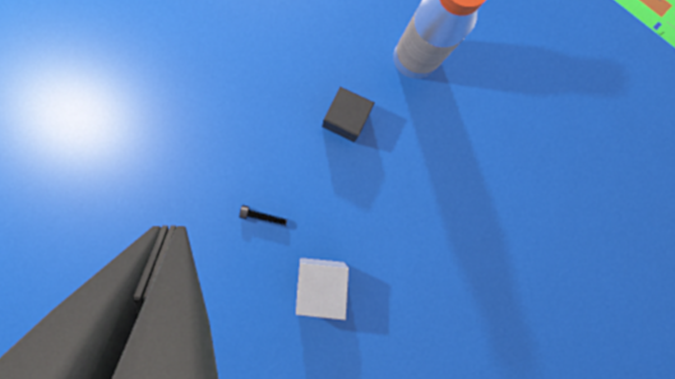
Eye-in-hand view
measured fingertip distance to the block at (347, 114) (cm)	23.8
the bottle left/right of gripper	right
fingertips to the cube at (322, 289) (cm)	21.2
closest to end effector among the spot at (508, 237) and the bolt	bolt
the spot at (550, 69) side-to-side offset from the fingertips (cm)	right 29.1
